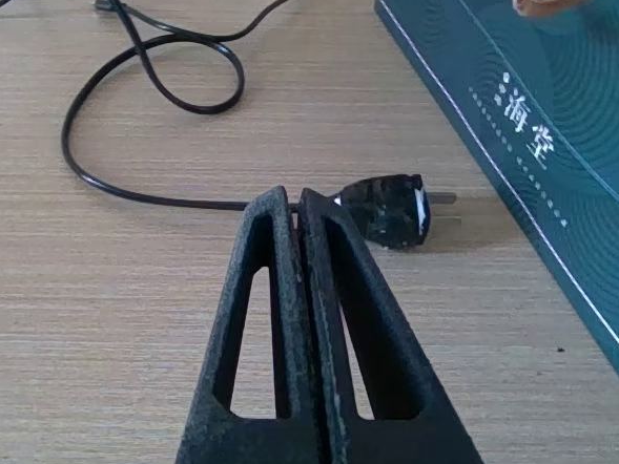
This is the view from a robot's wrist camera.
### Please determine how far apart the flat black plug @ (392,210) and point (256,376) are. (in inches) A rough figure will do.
Somewhere around 4 inches.

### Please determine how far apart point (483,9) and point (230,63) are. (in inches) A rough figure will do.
Somewhere around 6 inches.

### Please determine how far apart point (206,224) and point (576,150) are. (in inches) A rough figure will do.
Somewhere around 6 inches.

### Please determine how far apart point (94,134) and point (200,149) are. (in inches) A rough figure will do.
Somewhere around 2 inches.

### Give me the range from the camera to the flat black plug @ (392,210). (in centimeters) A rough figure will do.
It's about 29 centimeters away.

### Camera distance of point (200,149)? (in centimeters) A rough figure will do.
33 centimeters from the camera.

